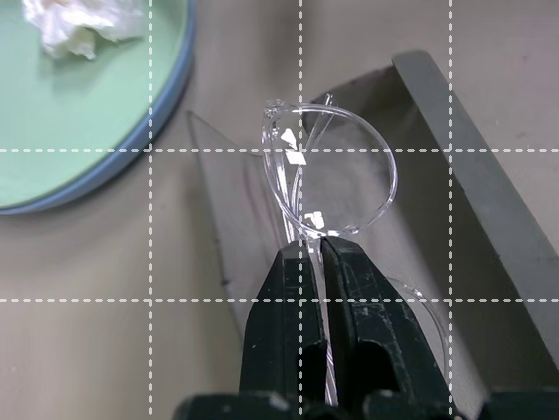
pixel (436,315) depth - 12.3cm.
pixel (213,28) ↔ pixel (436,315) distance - 18.7cm.
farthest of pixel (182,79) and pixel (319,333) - Pixel (182,79).
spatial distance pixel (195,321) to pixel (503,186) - 12.9cm.
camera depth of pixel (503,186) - 10.2cm.
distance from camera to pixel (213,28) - 19.7cm.
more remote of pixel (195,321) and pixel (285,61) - Pixel (285,61).
